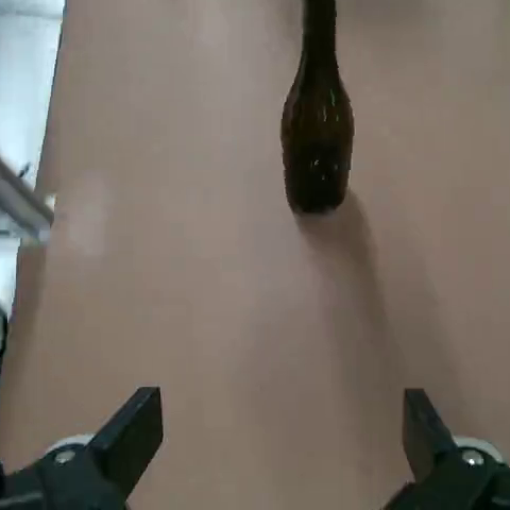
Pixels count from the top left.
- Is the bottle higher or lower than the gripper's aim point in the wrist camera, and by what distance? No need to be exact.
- 6 in up
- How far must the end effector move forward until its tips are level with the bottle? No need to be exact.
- 12 in
